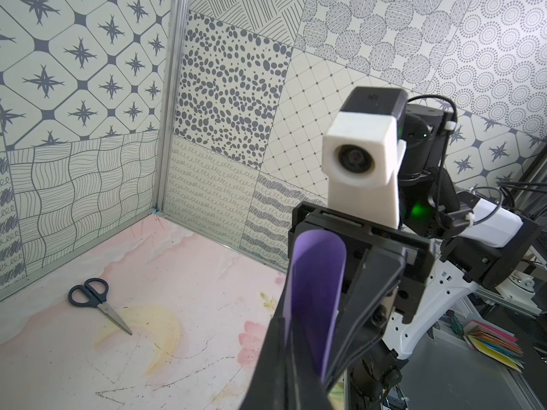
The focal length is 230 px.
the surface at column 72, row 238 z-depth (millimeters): 622
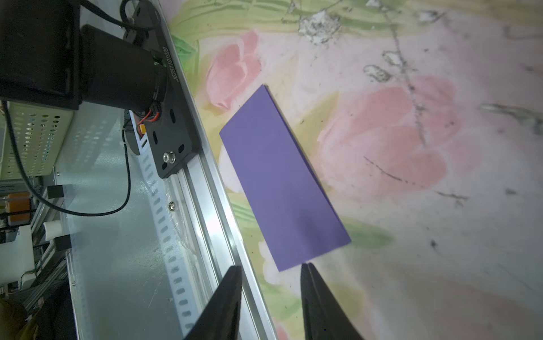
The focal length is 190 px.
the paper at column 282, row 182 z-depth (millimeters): 141
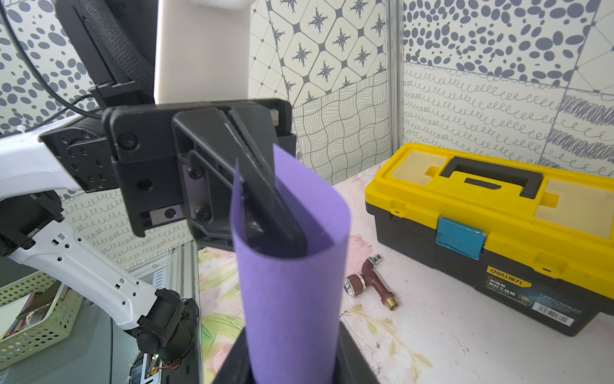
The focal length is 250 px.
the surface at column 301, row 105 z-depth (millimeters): 703
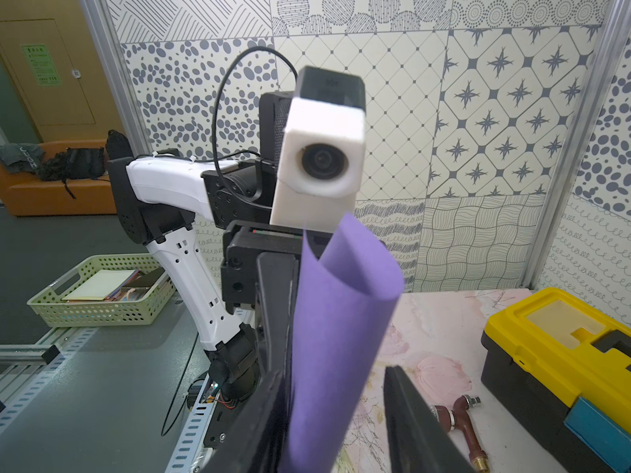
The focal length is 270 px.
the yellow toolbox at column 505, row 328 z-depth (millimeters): 433
